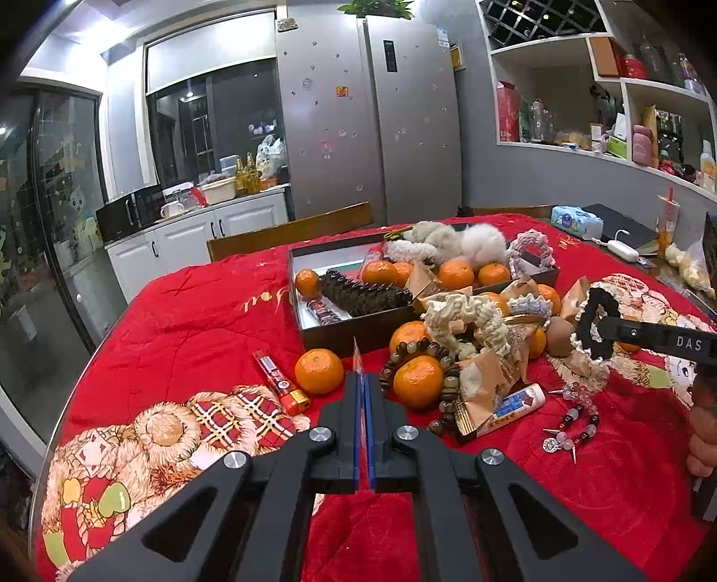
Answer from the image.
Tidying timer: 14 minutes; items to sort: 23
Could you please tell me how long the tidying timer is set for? 14 minutes
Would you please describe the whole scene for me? A table with a red, bear-patterned cloth holds a dark tray of oranges, a pinecone and fluffy items, with wrapped snacks and beaded bracelets nearby. Behind it is a kitchen area with a large silver refrigerator, white cabinets and open wall shelves. A black gripper reaches in from the front.
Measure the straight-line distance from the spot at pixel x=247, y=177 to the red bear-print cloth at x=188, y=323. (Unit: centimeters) 149.2
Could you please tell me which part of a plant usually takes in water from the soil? The roots usually take in water from the soil.
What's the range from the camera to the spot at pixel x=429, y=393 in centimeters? 17.5
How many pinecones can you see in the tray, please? There is one pinecone in the tray.
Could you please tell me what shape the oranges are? Round, like a ball
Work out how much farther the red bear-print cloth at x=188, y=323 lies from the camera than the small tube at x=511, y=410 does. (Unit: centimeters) 14.3
